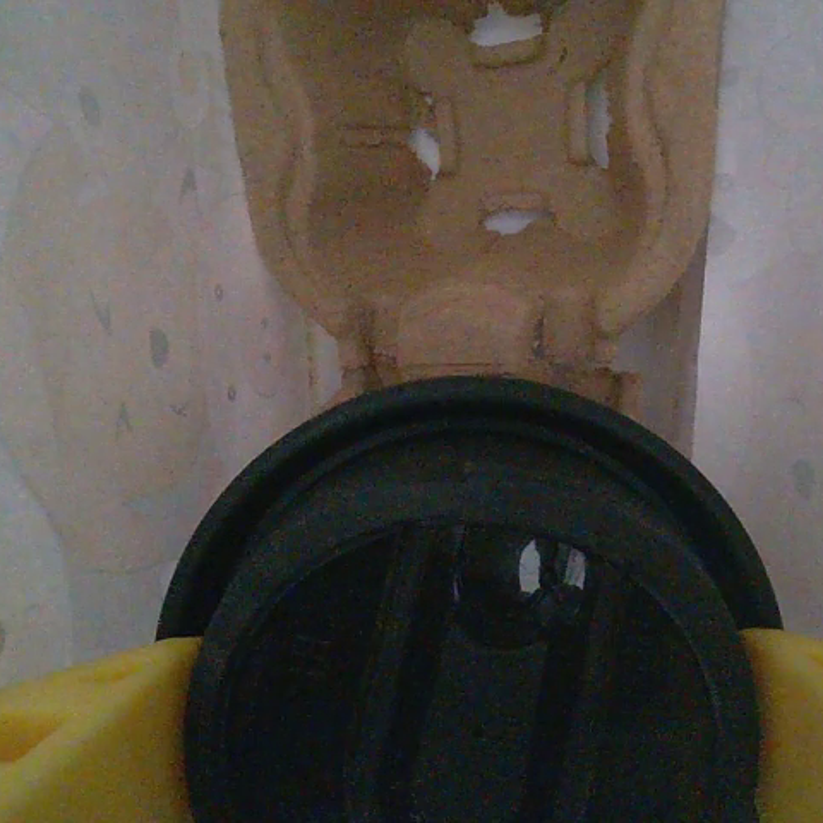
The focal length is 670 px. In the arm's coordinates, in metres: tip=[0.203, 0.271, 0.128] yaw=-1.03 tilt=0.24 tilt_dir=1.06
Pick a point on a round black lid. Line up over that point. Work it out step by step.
Round black lid: pixel (474, 568)
Spot straight below the gripper: (474, 665)
Gap right in the image ≈ 0.001 m
Gap up in the image ≈ 0.017 m
Image right, in the arm's axes = (cos(yaw), sin(yaw)) = (cos(-1.03), sin(-1.03)) = (0.515, -0.857)
Image up, in the arm's axes = (-sin(yaw), cos(yaw)) = (0.857, 0.515)
Move = gap right * image right + gap up * image up = 0.001 * (0.515, -0.857) + 0.017 * (0.857, 0.515) = (0.015, 0.008) m
Target = tip + move = (0.203, 0.271) + (0.015, 0.008) = (0.218, 0.279) m
Distance to move = sqrt(0.015^2 + 0.008^2) = 0.017 m
Lined up before the move (within 0.02 m)? 0.017 < 0.02, so yes
